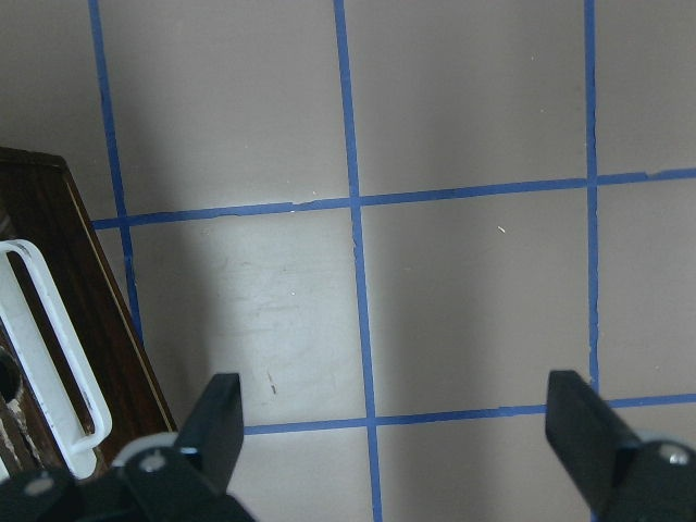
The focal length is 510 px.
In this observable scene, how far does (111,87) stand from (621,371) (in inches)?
23.89

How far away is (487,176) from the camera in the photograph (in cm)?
51.9

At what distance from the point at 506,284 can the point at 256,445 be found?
326 millimetres

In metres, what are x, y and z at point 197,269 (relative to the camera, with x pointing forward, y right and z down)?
(0.534, -0.167, 0.011)

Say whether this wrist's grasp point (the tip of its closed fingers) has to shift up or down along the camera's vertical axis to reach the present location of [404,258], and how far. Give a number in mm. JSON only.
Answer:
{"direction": "up", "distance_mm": 39}

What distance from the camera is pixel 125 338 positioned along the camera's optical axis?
51.0 cm

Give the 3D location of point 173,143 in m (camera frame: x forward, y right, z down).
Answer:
(0.514, -0.186, -0.117)

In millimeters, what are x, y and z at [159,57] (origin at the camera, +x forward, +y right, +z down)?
(502, -195, -200)

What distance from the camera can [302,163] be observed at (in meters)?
0.52

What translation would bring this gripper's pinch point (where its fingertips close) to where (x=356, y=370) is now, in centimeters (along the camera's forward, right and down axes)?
(39.2, -1.2, 8.2)

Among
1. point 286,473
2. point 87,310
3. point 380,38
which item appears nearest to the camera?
point 87,310

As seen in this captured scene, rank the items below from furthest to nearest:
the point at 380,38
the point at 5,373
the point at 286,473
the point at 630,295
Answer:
the point at 286,473 → the point at 630,295 → the point at 380,38 → the point at 5,373

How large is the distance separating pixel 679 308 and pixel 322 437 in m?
0.41

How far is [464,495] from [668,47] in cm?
51.4

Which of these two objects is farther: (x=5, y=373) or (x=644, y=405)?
(x=644, y=405)

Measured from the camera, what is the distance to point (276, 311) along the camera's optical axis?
21.32 inches

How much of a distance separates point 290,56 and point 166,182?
0.585 ft

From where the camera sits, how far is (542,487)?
0.57m

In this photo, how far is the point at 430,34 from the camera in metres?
0.50

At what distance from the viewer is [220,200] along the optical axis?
20.60 inches

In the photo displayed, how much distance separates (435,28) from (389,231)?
20.4cm

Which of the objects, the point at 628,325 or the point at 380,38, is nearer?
the point at 380,38

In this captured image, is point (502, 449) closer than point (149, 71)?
No

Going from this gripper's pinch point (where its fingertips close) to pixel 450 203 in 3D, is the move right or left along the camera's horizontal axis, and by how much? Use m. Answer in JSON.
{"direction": "right", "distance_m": 0.085}

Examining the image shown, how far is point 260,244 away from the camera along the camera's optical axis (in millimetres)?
530

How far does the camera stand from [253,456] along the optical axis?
0.57 meters

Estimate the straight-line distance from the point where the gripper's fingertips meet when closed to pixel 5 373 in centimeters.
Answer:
31.8
